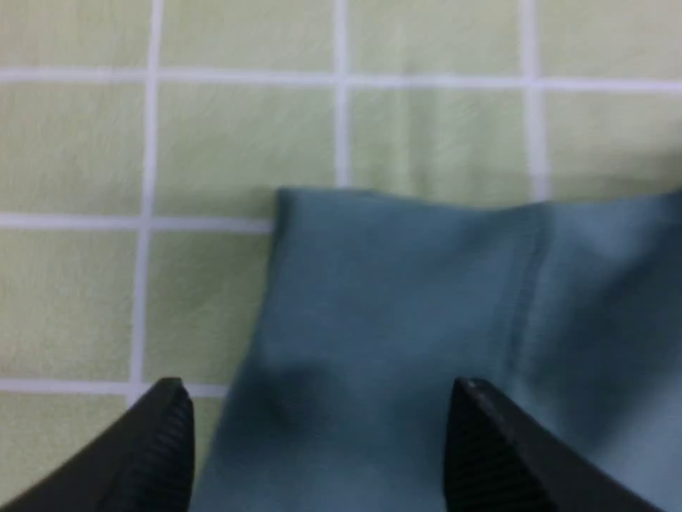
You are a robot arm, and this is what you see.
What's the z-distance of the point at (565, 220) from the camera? approx. 155 mm
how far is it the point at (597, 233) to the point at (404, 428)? approx. 64 mm
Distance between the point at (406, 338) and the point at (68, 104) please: approx. 103 mm
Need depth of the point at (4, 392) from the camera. approx. 143 mm
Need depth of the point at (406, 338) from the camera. approx. 146 mm
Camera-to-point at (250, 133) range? approx. 161 mm
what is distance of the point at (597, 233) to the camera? approx. 154 mm
